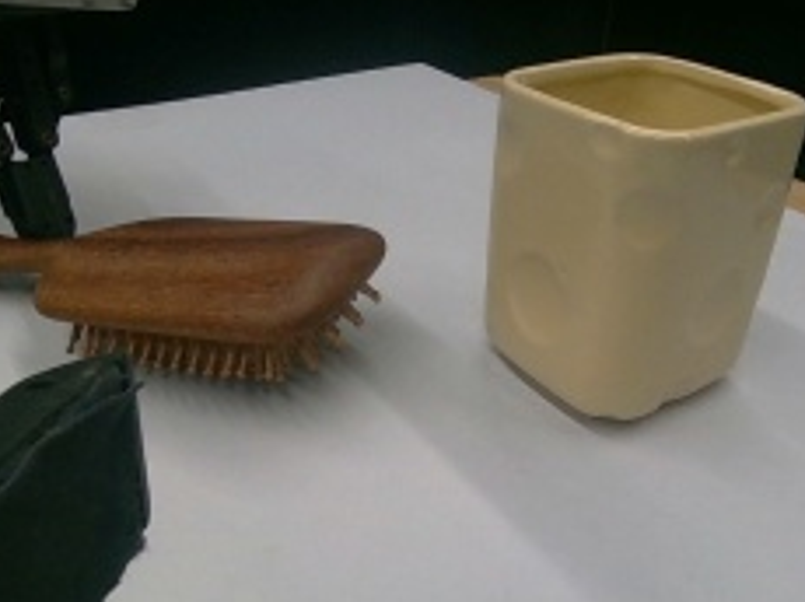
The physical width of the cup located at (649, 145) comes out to 0.10 meters.
